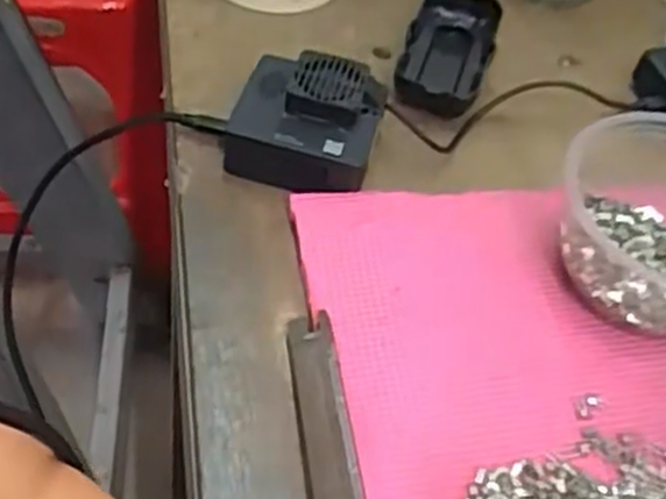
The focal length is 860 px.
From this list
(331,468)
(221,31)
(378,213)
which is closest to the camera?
(331,468)

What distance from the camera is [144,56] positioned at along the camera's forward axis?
39.95 inches

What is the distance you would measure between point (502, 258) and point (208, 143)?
175mm

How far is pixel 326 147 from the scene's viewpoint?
0.45 meters

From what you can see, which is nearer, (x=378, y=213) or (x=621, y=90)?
(x=378, y=213)

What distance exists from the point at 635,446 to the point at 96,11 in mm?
789

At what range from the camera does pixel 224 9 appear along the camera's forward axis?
0.56 meters

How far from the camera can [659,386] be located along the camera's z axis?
16.32 inches

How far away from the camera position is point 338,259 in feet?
1.42

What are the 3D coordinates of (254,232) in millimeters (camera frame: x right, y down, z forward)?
(-42, -9, 452)

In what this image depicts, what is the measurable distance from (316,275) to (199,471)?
4.44 inches

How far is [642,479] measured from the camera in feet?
1.24

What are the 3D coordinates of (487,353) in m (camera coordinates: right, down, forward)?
(0.073, 0.049, 0.415)

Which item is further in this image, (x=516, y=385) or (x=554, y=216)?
(x=554, y=216)

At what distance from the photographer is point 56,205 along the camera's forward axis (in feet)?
3.36

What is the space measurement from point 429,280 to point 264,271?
0.269 feet

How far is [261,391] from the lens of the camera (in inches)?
15.55

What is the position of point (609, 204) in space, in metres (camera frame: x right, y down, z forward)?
(0.144, -0.024, 0.461)

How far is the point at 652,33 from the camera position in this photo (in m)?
0.59

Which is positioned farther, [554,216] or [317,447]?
[554,216]

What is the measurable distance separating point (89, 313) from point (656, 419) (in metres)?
0.89

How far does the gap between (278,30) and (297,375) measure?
0.875 ft

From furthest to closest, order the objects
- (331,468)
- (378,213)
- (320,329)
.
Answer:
(378,213)
(320,329)
(331,468)
